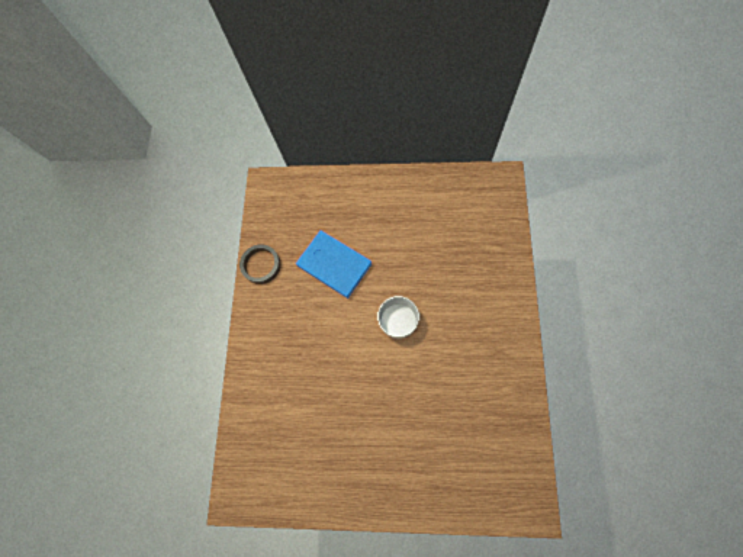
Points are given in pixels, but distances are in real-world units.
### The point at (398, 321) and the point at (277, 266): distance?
31.4 centimetres

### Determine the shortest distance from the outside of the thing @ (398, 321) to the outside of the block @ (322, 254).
8.5 centimetres

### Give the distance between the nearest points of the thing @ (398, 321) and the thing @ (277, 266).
26.9 centimetres

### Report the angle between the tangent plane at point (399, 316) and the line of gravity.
90°

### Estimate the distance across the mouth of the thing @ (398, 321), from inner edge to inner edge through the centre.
8.6 centimetres

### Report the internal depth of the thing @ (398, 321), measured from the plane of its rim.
5.5 centimetres

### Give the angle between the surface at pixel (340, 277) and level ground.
0°

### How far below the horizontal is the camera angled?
72°

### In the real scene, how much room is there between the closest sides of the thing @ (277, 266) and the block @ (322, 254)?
4.2 centimetres

